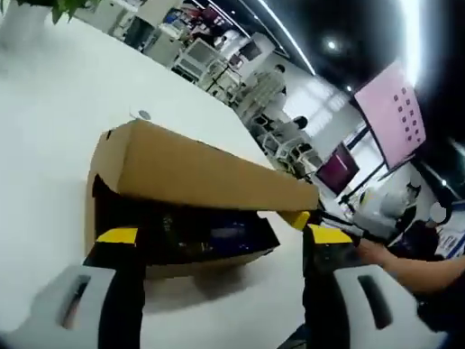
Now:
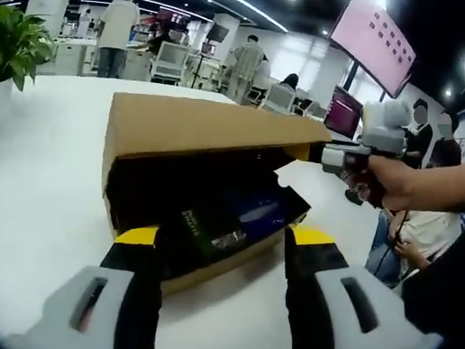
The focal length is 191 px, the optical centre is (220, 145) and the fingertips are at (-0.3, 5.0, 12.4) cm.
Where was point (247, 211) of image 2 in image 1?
[220, 227]
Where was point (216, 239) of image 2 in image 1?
[184, 243]
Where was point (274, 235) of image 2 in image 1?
[237, 259]
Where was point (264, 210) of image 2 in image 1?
[235, 232]
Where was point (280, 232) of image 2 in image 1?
[244, 258]
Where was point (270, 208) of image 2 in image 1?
[242, 232]
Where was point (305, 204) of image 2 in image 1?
[275, 240]
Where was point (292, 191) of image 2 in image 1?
[267, 224]
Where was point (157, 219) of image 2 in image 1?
[137, 216]
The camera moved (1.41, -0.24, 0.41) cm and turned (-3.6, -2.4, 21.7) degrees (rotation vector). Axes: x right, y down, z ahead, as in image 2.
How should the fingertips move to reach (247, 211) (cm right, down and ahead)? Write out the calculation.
Match in image 1: (220, 227)
Lens distortion: small
With the camera's turn undone = (220, 227) rotated by (3.6, 2.4, -21.7) degrees = (255, 207)
Shift in x = 255 - 247 = 8 px, too small to triangulate
Estimated depth ~ 28.0 cm
Right of the camera ~ 4.1 cm
Down from the camera ~ 10.2 cm
From the fingertips = (right, down, depth) - fingertips = (4.1, 10.2, 28.0) - (-0.3, 5.0, 12.4) = (4.4, 5.2, 15.6) cm
If I closed now, would that point be between the fingertips? no
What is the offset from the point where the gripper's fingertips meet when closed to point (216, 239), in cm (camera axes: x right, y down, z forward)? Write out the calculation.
Match in image 1: (184, 243)
Lens distortion: large, but it has little effect on this depth
With the camera's turn undone = (184, 243) rotated by (3.6, 2.4, -21.7) degrees = (228, 233)
Shift in x = 228 - 216 = 12 px
Pixels from centre = 228 - 220 = 8 px
Depth = (focal length * move right - pixels from centre * move ahead) / shift = (191 * 1.41 - 8 * 0.41) / 12 = (269.31 - 3.28) / 12 = 266.03 / 12 = 22.2 cm
Right of the camera ~ -0.5 cm
Down from the camera ~ 12.0 cm
From the fingertips = (right, down, depth) - fingertips = (-0.5, 12.0, 22.2) - (-0.3, 5.0, 12.4) = (-0.2, 7.0, 9.8) cm
If I closed now, would that point be between the fingertips? no
